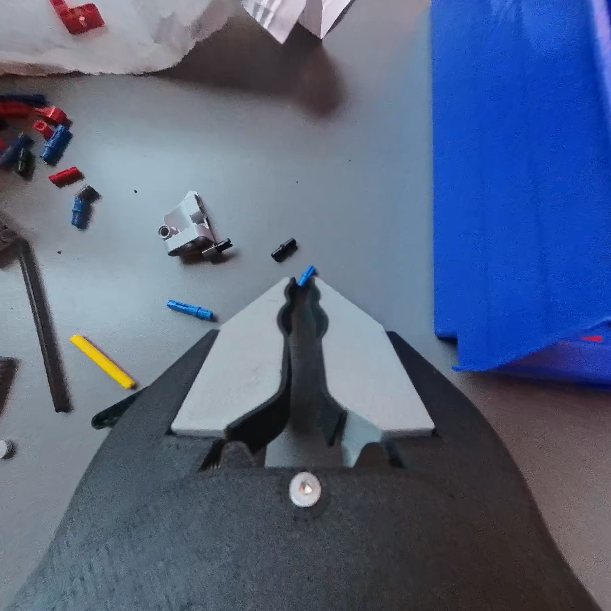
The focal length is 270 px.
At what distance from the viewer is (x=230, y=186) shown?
0.16m

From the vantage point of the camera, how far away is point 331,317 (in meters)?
0.10

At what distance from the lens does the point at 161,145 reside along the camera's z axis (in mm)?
165

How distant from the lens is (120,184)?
6.20 inches

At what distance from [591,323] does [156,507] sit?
0.328ft

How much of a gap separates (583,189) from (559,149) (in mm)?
18

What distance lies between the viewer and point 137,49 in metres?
0.18

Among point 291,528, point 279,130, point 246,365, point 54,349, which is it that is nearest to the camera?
point 291,528

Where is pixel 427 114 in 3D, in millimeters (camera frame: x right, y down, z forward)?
(85, -134, 187)

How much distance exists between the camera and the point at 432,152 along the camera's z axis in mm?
180

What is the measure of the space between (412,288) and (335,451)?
0.10 m

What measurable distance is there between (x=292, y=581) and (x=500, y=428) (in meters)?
0.15

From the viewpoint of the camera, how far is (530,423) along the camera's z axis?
5.79 inches

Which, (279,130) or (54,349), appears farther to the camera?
(279,130)

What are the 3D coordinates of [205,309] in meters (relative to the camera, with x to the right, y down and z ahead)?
(-0.054, 0.002, 0.144)

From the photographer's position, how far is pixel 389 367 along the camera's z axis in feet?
0.27

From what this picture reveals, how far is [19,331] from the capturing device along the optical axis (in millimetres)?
136

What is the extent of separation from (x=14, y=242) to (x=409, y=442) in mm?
211

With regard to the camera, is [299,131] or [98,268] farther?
[299,131]

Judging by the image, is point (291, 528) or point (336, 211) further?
point (336, 211)

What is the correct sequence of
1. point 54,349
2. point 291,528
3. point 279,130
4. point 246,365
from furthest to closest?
point 279,130, point 54,349, point 246,365, point 291,528

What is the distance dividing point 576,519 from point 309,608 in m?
0.18

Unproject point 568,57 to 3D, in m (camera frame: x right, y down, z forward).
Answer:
(0.075, -0.071, 0.077)
